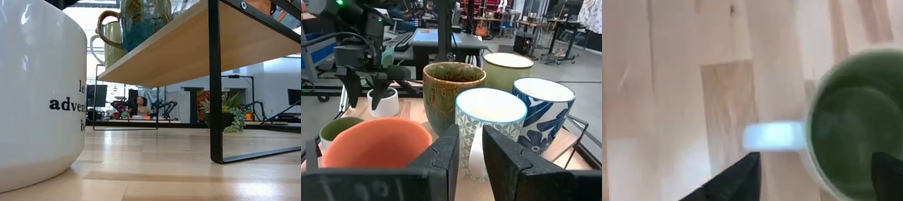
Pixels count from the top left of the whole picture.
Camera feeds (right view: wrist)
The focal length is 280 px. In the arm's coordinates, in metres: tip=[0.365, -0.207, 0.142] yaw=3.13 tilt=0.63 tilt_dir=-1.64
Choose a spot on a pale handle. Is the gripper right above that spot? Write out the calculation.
Pale handle: pixel (771, 134)
Going straight down, the gripper lands at: (797, 181)
Error right in the picture ≈ -0.022 m
Error up in the picture ≈ 0.038 m
Picture right, in the arm's axes = (cos(yaw), sin(yaw)) = (cos(3.13), sin(3.13)) = (-1.000, 0.012)
Picture up, in the arm's axes = (-sin(yaw), cos(yaw)) = (-0.012, -1.000)
Move = error right * picture right + error up * picture up = -0.022 * (-1.000, 0.012) + 0.038 * (-0.012, -1.000) = (0.022, -0.038) m
Goal = tip + move = (0.365, -0.207) + (0.022, -0.038) = (0.387, -0.245) m
Distance to move = sqrt(0.022^2 + (-0.038)^2) = 0.044 m
Lined up (within 0.02 m)? 0.044 >= 0.02, so no
